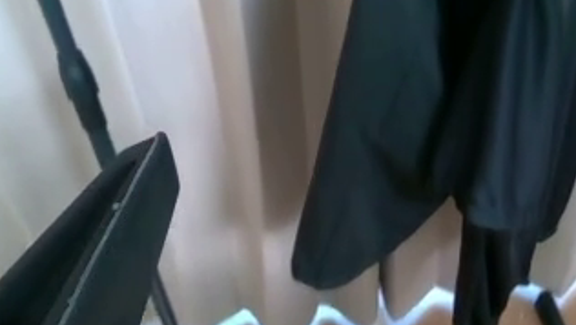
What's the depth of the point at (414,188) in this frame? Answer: 59.4 centimetres
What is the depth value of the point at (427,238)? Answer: 121.1 centimetres
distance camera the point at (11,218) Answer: 114.6 centimetres
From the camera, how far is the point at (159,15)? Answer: 85.2 centimetres
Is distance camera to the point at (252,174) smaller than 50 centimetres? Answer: No
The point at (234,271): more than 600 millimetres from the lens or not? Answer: Yes
